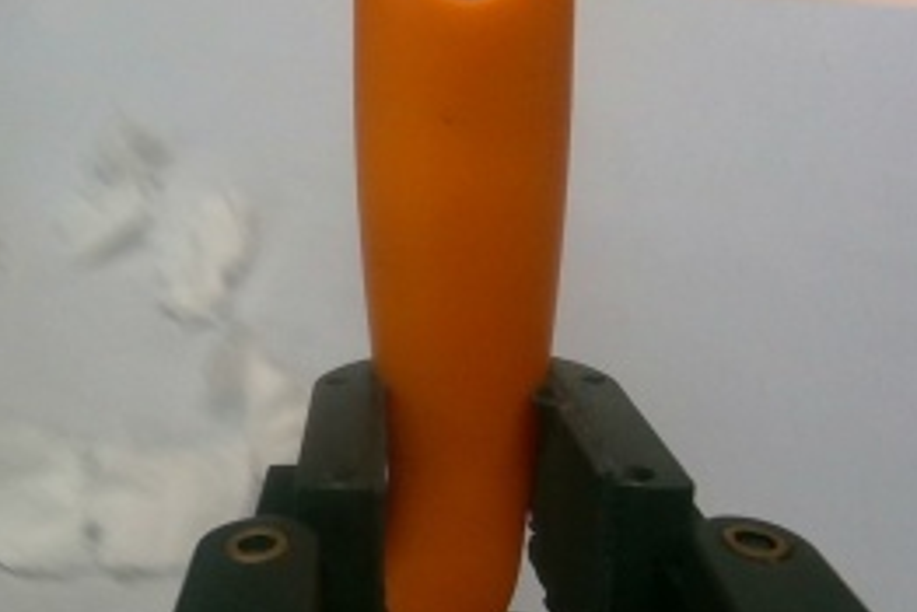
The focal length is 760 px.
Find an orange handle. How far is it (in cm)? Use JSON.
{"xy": [460, 57], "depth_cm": 7.9}
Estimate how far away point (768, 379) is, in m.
0.217
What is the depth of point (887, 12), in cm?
27.9
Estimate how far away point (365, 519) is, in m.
0.075
